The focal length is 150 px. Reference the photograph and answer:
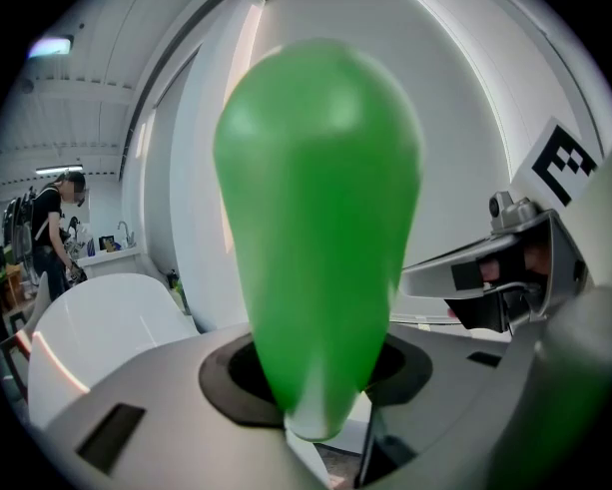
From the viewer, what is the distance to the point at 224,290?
18.17 inches

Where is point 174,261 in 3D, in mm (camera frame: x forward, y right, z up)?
(941, -1000, -130)

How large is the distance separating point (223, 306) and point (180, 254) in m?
0.24

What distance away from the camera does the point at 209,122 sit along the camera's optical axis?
1.183 ft

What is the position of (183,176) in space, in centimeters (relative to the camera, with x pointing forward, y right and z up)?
(38.4, -39.5, 21.9)

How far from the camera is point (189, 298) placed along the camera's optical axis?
47.7 centimetres

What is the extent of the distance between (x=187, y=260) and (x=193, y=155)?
0.34 m

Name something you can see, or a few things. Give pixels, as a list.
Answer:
- green cleaner bottle (316,221)
- person (51,231)

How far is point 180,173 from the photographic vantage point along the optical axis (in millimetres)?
387

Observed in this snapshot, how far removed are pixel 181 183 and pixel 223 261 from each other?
0.971 feet

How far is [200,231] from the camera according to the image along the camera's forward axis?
40.9 centimetres

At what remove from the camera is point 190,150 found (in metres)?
0.36

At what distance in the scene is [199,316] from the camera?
472 mm

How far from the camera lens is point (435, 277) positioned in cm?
9.2
